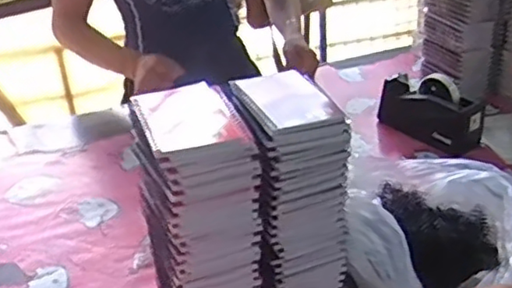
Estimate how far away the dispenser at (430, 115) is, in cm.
117.3
